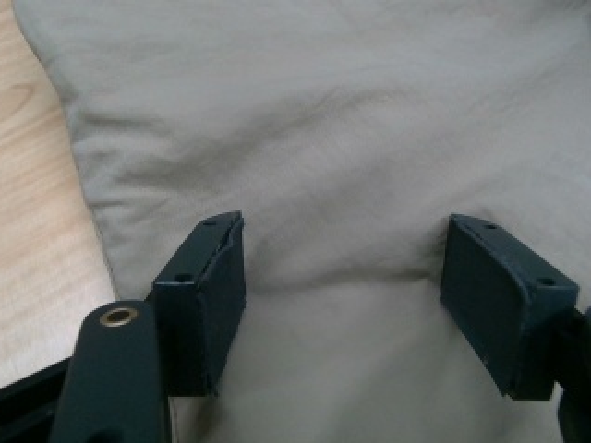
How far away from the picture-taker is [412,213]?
10.1 cm

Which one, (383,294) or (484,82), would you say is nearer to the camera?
(383,294)

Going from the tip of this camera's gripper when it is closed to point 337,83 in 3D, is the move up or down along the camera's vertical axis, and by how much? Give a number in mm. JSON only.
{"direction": "up", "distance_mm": 52}

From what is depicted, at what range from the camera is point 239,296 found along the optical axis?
8.9 cm

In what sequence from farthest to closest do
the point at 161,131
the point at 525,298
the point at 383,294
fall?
the point at 161,131 > the point at 383,294 > the point at 525,298

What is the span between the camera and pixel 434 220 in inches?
3.93

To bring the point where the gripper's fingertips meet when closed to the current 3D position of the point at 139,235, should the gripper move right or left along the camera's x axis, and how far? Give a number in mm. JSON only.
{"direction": "left", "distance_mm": 50}

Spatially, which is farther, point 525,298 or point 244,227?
point 244,227

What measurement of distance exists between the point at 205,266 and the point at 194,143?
5.0cm

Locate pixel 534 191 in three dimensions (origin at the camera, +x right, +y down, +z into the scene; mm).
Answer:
(64, -8, 105)

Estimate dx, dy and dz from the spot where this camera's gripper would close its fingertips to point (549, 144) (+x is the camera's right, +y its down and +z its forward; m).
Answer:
(0.063, -0.030, 0.004)

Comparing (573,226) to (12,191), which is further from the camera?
(12,191)

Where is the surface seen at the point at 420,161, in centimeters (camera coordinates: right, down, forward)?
(3.5, -1.7, 11.2)

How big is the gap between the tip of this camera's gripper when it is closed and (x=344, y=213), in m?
0.016

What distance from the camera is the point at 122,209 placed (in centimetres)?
10.1

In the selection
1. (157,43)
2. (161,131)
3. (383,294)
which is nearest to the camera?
(383,294)

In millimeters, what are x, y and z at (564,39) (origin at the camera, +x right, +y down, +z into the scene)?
(103, -70, 150)

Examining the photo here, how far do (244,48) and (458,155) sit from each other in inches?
3.23

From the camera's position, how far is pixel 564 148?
4.57 inches

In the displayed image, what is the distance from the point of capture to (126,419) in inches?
1.93

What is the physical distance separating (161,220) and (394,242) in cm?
5.7

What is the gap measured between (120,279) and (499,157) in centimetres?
10.6

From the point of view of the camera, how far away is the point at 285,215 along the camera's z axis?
99mm

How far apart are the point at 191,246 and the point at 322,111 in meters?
0.065

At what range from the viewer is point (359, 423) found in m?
0.081

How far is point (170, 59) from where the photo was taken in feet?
0.452

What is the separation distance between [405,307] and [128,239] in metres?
0.068
